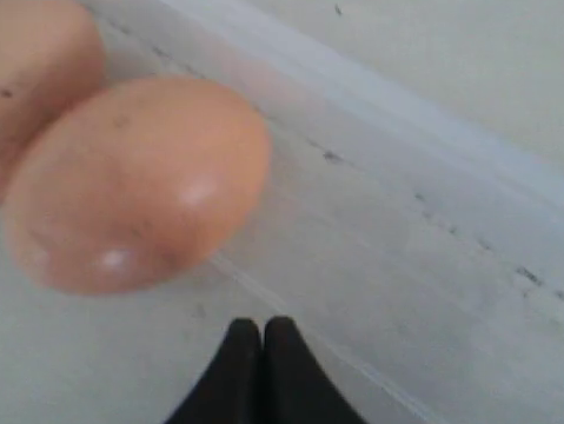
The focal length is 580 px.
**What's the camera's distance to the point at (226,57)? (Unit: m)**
0.148 metres

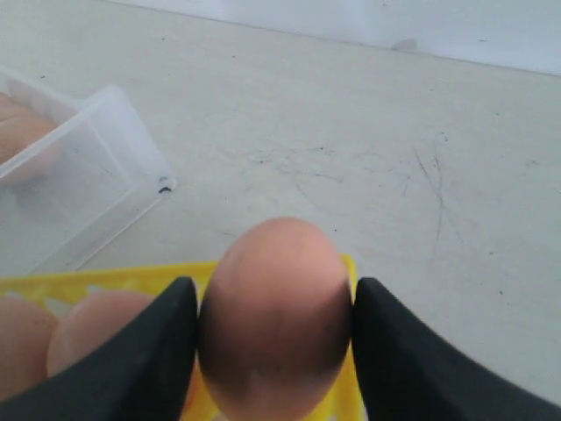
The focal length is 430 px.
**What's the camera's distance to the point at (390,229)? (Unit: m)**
0.218 metres

